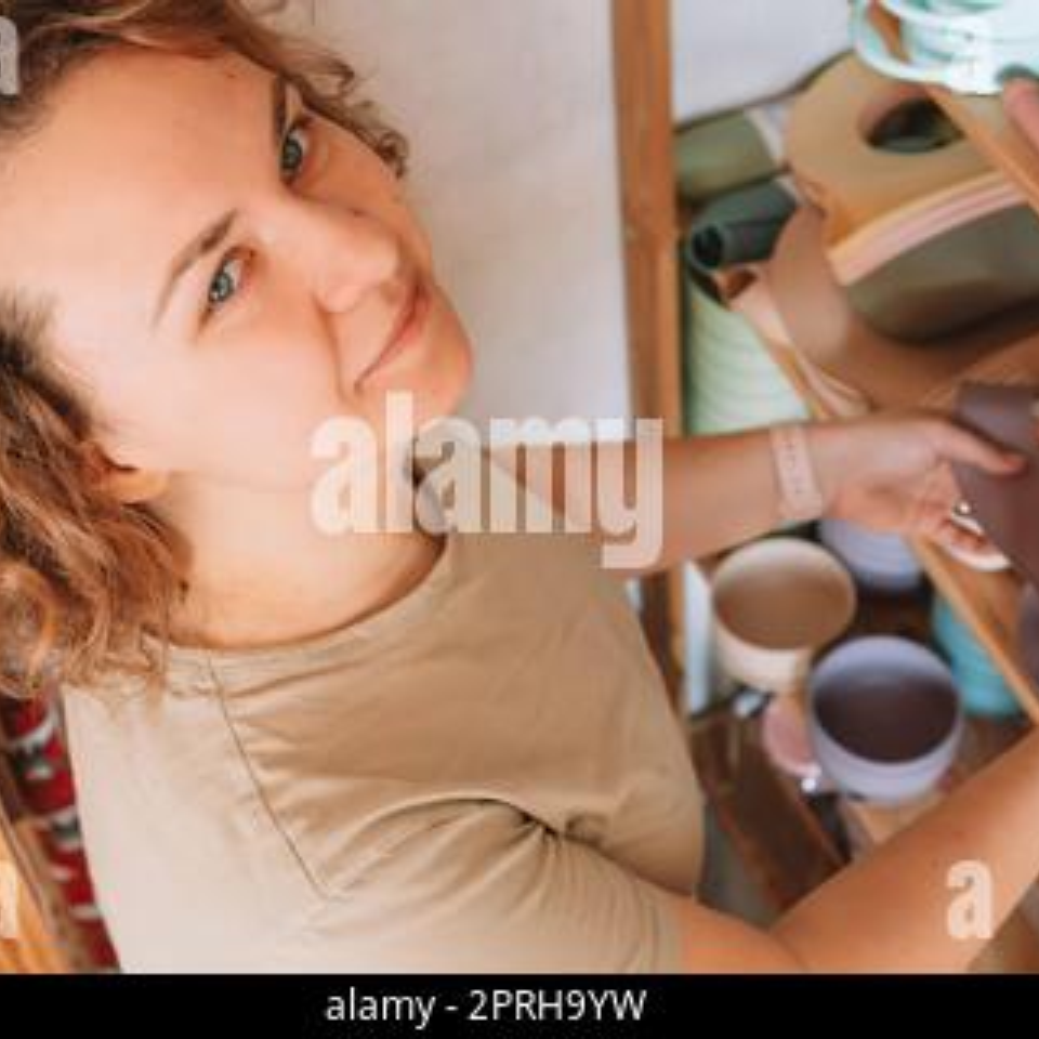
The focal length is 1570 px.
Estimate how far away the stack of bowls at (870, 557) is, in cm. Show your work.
Edges: (822, 542), (922, 567)
Physical span ≈ 9.5 cm
Span in pixels = sqrt((922 - 822)^2 + (567 - 542)^2) = 103 px
Distance from the camera = focal length * physical span / span in pixels = 1570 * 9.5 / 103 = 144.8 cm
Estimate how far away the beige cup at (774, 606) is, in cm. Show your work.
Edges: (780, 537), (780, 693)
Physical span ≈ 14.6 cm
Span in pixels = 693 - 537 = 156 px
Distance from the camera = focal length * physical span / span in pixels = 1570 * 14.6 / 156 = 146.9 cm
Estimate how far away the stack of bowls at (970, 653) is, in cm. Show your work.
Edges: (935, 591), (1006, 718)
Physical span ≈ 12.7 cm
Span in pixels = sqrt((1006 - 935)^2 + (718 - 591)^2) = 145 px
Distance from the camera = focal length * physical span / span in pixels = 1570 * 12.7 / 145 = 137.5 cm
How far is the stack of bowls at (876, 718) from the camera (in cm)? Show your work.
Edges: (884, 635), (884, 803)
Physical span ≈ 15.0 cm
Span in pixels = 803 - 635 = 168 px
Distance from the camera = focal length * physical span / span in pixels = 1570 * 15.0 / 168 = 140.2 cm
